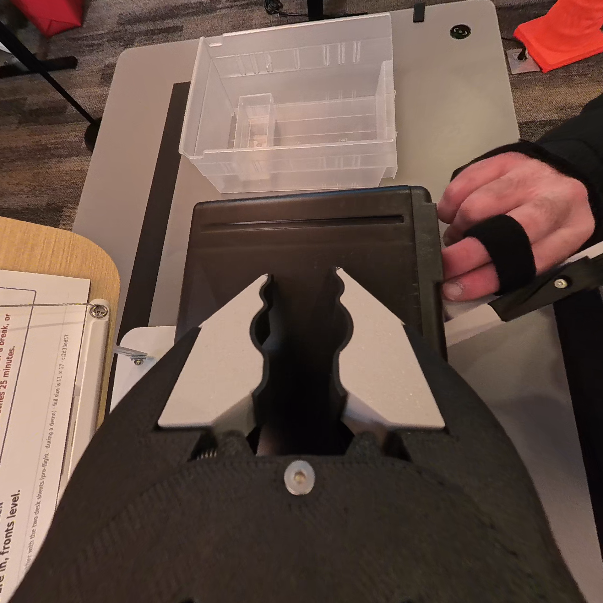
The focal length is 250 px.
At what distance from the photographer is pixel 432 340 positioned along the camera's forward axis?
5.44 inches

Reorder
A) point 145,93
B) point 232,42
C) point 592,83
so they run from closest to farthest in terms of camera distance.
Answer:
point 232,42, point 145,93, point 592,83

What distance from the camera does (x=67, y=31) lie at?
67.92 inches

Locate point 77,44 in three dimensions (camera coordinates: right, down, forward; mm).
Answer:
(-1493, -1712, 1683)

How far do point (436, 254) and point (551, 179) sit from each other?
0.302 feet

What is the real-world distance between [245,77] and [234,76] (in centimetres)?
1.8

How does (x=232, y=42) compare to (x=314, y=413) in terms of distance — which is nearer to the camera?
(x=314, y=413)

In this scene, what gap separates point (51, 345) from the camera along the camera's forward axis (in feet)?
0.655

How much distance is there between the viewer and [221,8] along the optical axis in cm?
158.7

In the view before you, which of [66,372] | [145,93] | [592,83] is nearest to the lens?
[66,372]

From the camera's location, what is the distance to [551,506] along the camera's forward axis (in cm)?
28.2

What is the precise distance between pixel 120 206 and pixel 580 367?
2.401 ft

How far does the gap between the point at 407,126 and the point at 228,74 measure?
0.312 metres

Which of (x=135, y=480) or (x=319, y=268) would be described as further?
(x=319, y=268)

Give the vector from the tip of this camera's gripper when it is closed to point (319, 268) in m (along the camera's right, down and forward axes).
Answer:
(0.011, -0.005, 0.004)

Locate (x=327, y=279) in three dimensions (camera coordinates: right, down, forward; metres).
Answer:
(0.016, -0.014, 0.153)

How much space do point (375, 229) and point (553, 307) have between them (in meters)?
0.337

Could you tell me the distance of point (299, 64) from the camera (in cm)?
40.7

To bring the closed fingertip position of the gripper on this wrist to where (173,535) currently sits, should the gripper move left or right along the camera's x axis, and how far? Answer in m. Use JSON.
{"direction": "left", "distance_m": 0.021}

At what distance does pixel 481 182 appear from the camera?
0.174 m

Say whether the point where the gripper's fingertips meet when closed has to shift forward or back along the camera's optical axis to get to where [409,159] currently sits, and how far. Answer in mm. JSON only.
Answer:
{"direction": "forward", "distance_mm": 254}

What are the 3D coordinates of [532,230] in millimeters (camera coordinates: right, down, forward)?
(139, -43, 152)

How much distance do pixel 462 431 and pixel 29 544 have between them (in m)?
0.280

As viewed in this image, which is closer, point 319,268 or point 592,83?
point 319,268

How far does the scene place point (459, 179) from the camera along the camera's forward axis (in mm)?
181

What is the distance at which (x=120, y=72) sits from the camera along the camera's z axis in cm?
54.3

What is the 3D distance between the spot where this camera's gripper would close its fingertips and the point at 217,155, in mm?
282
